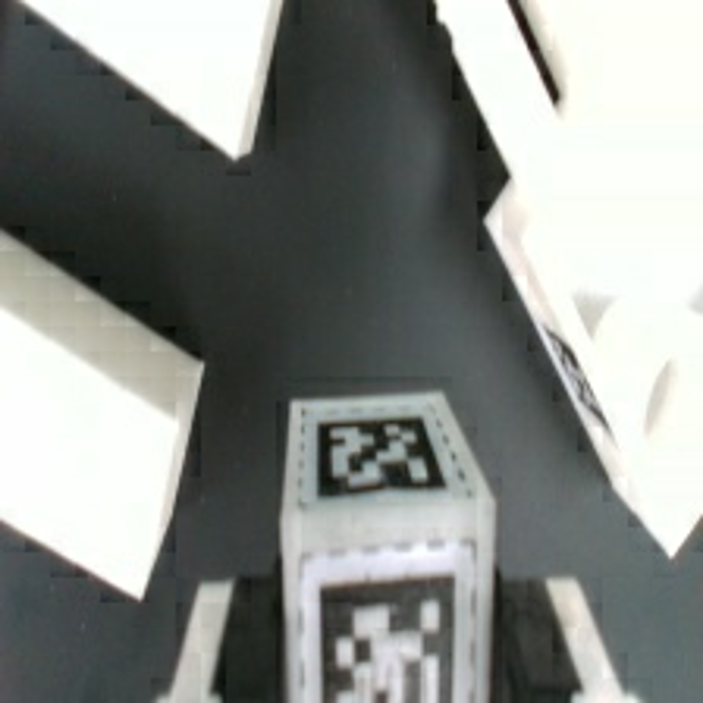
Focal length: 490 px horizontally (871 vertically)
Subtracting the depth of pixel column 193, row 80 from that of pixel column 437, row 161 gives 3.9 cm.
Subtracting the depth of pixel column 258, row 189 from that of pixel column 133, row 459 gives -2.4 cm.
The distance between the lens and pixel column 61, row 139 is 14.4 cm.
